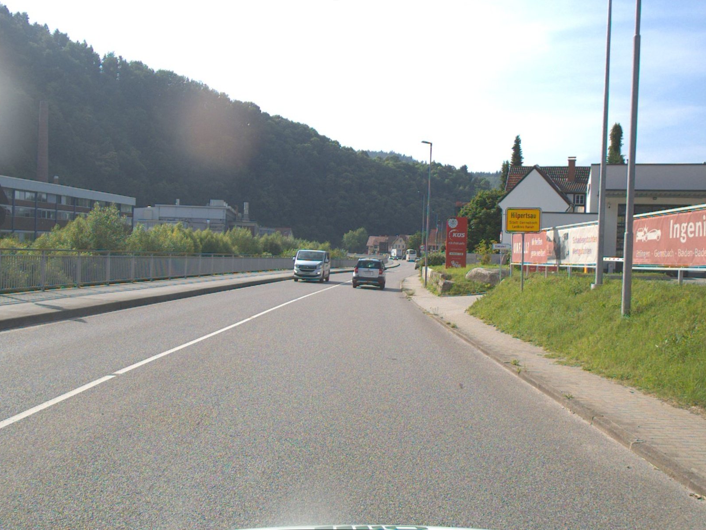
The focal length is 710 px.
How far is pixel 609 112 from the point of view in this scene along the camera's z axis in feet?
48.6

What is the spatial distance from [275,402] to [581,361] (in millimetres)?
5369

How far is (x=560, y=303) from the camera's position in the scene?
14.7 metres

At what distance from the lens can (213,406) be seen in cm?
694

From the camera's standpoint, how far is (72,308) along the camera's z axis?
16329 mm

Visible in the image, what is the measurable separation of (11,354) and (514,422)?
682 cm

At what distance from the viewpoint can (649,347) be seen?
9724 millimetres

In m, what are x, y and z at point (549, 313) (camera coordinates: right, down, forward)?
(3.98, 0.93, 14.56)

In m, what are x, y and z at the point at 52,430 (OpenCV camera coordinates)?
(-2.42, 1.27, 5.68)

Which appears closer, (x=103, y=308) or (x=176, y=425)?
(x=176, y=425)

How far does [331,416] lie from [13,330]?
8.13 metres

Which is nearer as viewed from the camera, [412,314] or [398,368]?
[398,368]

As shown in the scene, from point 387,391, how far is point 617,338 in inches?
180

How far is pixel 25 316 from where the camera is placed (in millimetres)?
14224

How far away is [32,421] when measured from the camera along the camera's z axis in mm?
6018

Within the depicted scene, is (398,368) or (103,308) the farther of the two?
(103,308)

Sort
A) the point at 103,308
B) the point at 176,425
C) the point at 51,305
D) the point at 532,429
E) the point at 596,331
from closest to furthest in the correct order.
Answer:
1. the point at 176,425
2. the point at 532,429
3. the point at 596,331
4. the point at 51,305
5. the point at 103,308

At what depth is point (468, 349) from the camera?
41.3 ft

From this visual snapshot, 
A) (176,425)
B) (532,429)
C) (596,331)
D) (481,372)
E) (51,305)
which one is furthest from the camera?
(51,305)

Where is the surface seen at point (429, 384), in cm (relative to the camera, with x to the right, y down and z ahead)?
(93, 138, 870)

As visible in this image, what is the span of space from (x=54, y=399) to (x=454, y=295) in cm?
2385

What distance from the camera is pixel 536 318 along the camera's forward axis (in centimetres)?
1480

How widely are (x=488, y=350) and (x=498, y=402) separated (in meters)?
4.84
